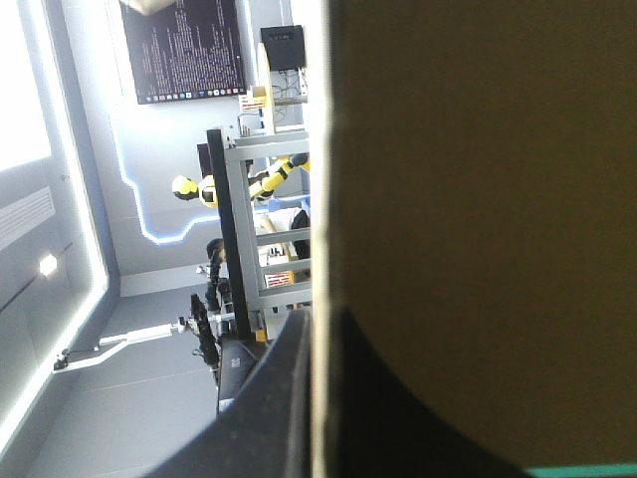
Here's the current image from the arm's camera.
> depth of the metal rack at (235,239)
I'd estimate 150 cm.
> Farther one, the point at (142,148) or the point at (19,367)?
The point at (142,148) is the more distant one.
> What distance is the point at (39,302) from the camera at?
Roughly 356 cm from the viewpoint.
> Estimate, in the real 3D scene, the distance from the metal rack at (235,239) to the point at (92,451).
Around 247 cm, point to point.
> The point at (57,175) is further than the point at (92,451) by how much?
Estimated 83 cm.
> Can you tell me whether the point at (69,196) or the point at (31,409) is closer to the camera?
The point at (31,409), by the look of it.
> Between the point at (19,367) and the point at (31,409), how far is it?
About 29 cm, straight-line.
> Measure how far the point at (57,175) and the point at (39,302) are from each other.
I get 103 cm.
